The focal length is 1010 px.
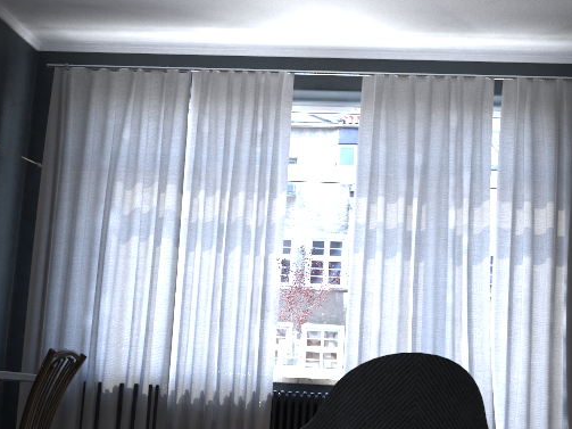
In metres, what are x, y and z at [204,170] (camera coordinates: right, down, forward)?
(-0.52, -0.28, 6.54)

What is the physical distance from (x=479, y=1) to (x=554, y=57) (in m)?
0.97

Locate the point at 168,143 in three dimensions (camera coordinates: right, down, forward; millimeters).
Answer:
(-745, -449, 6591)

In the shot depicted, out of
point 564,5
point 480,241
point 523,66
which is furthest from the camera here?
point 523,66

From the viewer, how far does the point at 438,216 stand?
6.21m

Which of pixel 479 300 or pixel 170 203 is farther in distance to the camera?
pixel 170 203

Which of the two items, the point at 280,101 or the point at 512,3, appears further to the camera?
the point at 280,101

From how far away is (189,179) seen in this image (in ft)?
21.4

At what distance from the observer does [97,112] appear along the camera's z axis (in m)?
6.73

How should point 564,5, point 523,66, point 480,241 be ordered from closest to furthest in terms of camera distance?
point 564,5 < point 480,241 < point 523,66

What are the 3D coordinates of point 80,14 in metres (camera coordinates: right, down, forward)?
(-1.27, -1.24, 6.49)

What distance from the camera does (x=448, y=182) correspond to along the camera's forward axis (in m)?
6.22

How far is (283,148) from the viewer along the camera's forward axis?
648 centimetres

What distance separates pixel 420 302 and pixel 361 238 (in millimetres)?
549

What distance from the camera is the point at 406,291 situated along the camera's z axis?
612cm

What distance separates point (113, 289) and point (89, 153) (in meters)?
0.92

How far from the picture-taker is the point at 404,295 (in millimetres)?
6122

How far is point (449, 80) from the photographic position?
6345 millimetres

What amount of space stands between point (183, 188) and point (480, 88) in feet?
6.52

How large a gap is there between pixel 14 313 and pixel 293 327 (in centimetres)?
184

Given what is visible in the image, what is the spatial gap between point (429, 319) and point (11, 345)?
8.93 ft

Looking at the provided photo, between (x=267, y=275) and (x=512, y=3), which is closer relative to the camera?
(x=512, y=3)

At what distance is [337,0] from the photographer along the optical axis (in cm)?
593
